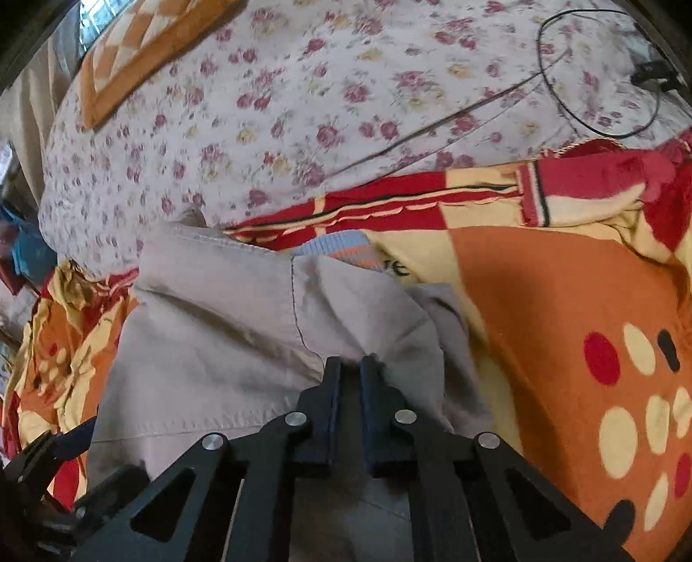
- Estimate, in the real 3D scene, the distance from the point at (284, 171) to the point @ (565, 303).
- Estimated: 303 mm.
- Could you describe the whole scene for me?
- A black two-fingered gripper reaches over a greyish piece of clothing that lies on a colourful orange, red and cream cloth with spots. Behind it is a white fabric printed with small pink and yellow flowers, with a thin black cable looped on top. Some blue and other items are partly visible at the left edge.
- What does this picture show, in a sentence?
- A black gripper is at a grey garment lying on a brightly patterned cloth, with a white floral fabric behind it.
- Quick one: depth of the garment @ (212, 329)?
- It's about 131 mm away.
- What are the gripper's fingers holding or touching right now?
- A greyish piece of clothing
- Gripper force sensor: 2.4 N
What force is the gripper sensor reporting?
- The gripper force sensor reports 2.4 N.
